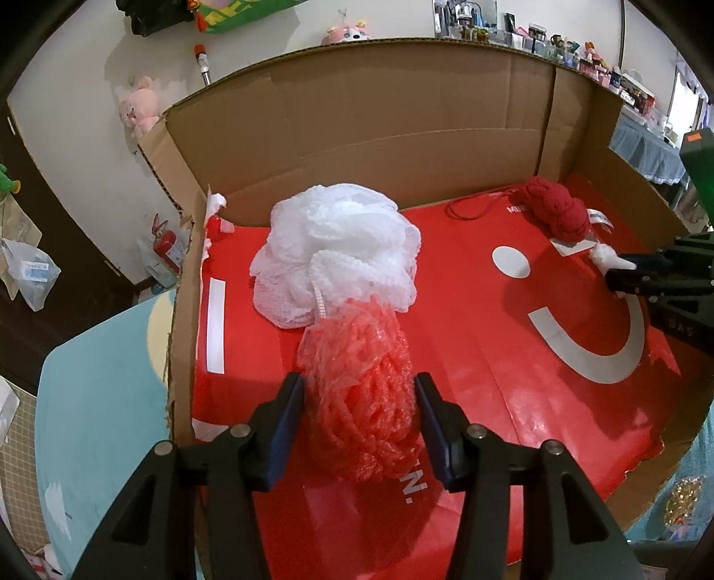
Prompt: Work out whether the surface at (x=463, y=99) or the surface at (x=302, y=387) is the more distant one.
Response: The surface at (x=463, y=99)

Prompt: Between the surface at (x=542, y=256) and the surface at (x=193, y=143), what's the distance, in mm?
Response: 255 mm

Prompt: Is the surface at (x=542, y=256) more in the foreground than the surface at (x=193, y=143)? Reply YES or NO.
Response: NO

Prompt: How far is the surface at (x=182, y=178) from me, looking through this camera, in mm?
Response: 124 mm

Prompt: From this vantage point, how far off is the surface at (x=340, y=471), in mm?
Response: 88 mm

